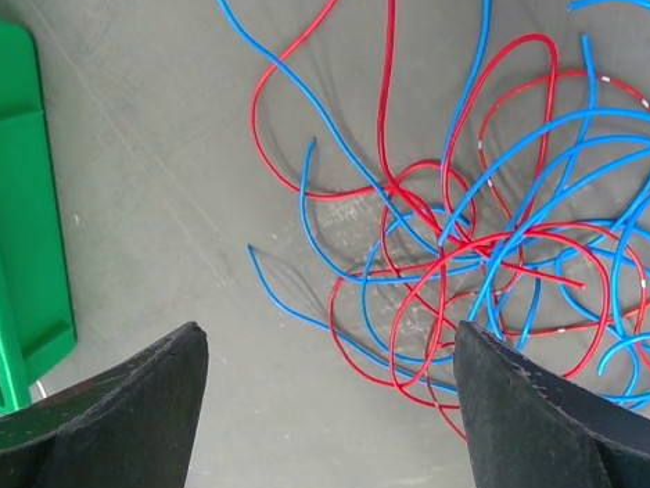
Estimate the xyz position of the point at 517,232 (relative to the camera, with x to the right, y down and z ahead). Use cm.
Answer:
(6.3, -0.4, 17.5)

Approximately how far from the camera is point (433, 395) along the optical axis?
9.62 inches

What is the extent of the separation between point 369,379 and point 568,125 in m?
0.14

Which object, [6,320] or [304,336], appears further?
[6,320]

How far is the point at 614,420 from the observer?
80 mm

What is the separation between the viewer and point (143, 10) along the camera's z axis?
0.24 m

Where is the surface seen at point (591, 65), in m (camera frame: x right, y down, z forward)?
(0.085, -0.057, 0.170)

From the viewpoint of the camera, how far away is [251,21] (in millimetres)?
220

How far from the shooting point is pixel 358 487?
320mm

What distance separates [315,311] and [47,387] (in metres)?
0.29

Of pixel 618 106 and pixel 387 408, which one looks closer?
pixel 618 106

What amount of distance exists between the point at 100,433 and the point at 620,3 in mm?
179

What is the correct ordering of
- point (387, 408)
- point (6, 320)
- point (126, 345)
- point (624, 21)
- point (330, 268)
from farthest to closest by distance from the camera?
point (126, 345)
point (6, 320)
point (387, 408)
point (330, 268)
point (624, 21)

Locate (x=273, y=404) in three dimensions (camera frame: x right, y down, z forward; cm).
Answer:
(-3.0, 9.5, 32.1)

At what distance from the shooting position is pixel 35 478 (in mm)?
64

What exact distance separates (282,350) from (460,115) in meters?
0.17

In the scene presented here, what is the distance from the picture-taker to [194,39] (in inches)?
9.30

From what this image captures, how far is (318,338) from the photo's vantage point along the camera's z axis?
28.1cm

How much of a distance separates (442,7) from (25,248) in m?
0.26

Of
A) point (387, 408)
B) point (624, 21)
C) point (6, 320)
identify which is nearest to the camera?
point (624, 21)

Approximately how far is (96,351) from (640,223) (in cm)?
34.6

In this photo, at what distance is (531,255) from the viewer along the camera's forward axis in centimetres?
20.8

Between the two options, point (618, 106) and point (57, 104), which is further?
point (57, 104)
